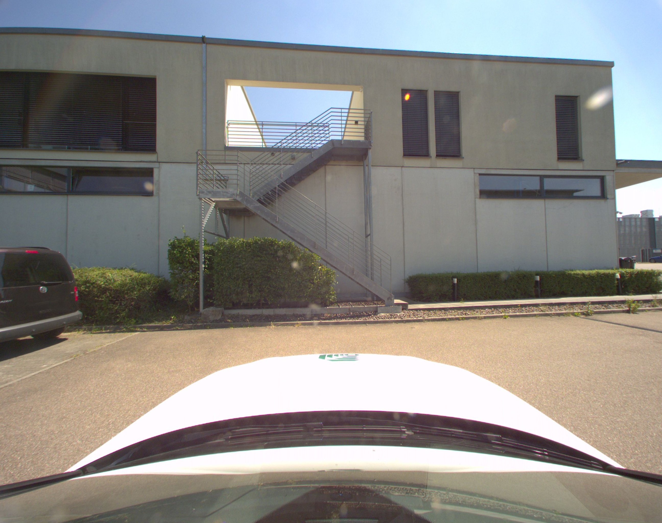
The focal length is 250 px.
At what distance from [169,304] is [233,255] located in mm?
2869

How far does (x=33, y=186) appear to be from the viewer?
8.73 m

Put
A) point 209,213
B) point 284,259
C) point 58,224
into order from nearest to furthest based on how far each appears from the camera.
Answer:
point 284,259, point 209,213, point 58,224

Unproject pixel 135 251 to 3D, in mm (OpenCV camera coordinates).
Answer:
(-6813, -295, 8428)

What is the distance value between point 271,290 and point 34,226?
8582 millimetres

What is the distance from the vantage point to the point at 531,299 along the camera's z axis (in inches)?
303

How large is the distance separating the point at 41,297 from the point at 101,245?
4.82 meters

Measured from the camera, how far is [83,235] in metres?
8.30

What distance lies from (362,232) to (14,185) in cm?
1228

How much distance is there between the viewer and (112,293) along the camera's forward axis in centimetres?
605

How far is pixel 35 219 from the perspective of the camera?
820cm

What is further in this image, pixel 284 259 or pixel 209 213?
pixel 209 213

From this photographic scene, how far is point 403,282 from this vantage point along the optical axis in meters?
9.18

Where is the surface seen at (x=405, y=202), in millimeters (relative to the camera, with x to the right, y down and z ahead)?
(2599, -2115, 9241)

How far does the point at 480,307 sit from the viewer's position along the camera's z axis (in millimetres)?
7037

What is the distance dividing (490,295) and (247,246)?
7.79 meters

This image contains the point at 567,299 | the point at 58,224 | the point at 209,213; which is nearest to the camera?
the point at 209,213

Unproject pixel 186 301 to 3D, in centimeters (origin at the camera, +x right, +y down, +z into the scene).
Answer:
(-443, 121, 736)

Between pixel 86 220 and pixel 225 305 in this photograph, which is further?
pixel 86 220

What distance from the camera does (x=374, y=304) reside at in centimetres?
693

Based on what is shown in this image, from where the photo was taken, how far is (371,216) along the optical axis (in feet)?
29.8

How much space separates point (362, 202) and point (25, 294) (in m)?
8.42

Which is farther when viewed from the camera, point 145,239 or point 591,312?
point 145,239
